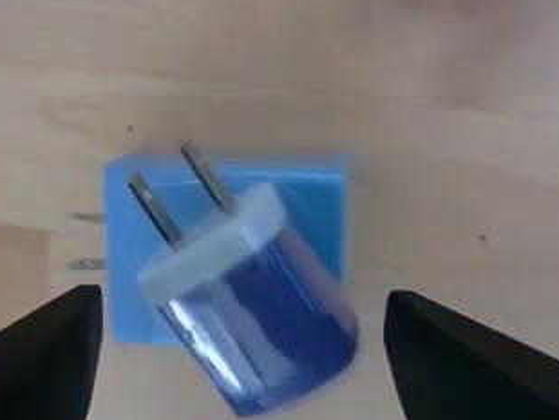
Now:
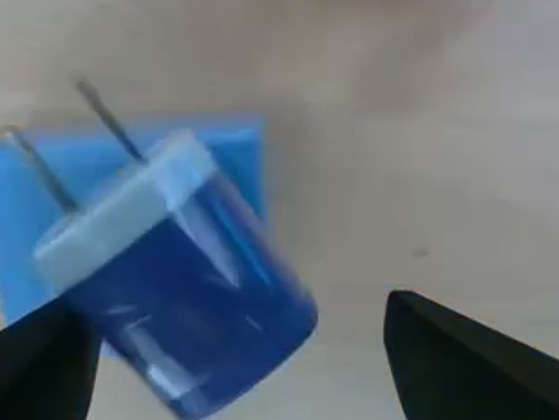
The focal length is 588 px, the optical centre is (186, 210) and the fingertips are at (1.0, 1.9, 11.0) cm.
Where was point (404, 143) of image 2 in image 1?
[478, 139]
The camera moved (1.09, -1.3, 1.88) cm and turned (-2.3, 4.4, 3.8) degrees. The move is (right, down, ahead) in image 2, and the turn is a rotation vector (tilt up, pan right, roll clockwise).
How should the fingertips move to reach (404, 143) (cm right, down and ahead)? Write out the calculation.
Match in image 1: (478, 139)
Lens distortion: small
Without the rotation = (478, 139) rotated by (2.3, -4.4, -3.8) degrees = (419, 100)
Parallax in y = 100 - 143 = -43 px
Pixels from centre = 100 - 210 = -110 px
Depth = (focal length * move down - pixels from centre * move ahead) / parallax = (588 * (-1.3) - (-110) * 1.88) / (-43) = (-764.4 - (-206.8)) / (-43) = -557.6 / (-43) = 13.0 cm
Right of the camera = (x - centre x) * depth / focal length = (404 - 186) * 13.0 / 588 = 4.8 cm
Down from the camera = (y - centre y) * depth / focal length = (143 - 210) * 13.0 / 588 = -1.5 cm
From the fingertips = (right, down, depth) - fingertips = (4.8, -1.5, 13.0) - (1.0, 1.9, 11.0) = (3.8, -3.4, 2.0) cm
Is that point where the fingertips would close? no
